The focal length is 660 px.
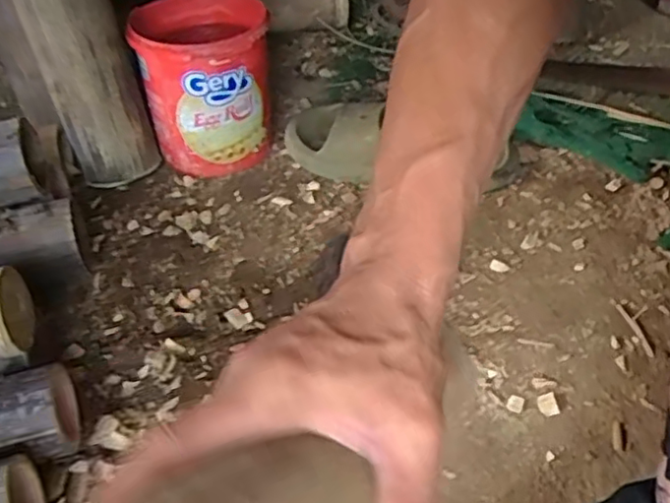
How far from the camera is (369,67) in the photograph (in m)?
0.846

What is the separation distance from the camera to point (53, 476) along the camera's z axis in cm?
48.7

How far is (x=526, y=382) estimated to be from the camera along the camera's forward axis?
1.727 ft

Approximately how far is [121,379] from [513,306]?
0.344m

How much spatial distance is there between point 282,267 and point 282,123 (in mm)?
242

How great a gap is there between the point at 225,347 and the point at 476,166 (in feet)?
1.112

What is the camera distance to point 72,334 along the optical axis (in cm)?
58.9

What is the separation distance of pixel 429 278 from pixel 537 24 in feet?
0.448

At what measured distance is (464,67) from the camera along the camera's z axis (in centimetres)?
29.4

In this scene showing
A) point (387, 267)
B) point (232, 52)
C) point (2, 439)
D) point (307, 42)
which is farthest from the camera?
point (307, 42)

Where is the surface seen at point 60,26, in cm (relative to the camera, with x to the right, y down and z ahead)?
(-24.9, -20.4, 59.2)

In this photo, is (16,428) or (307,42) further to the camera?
(307,42)

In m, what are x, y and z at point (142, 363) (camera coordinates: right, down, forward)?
(-0.164, 0.095, 0.562)

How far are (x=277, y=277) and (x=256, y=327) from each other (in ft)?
0.185

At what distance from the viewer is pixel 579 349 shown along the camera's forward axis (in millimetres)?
546

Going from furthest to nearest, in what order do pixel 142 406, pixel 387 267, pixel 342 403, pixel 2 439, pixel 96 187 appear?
1. pixel 96 187
2. pixel 142 406
3. pixel 2 439
4. pixel 387 267
5. pixel 342 403

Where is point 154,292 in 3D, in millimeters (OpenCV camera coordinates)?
(-168, 38, 615)

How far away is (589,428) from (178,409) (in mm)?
320

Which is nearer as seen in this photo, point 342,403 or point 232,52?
point 342,403

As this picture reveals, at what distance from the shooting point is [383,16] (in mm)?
959

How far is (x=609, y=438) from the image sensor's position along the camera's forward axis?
49.0 centimetres

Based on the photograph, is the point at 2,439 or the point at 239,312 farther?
the point at 239,312

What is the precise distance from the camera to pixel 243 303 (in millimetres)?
599
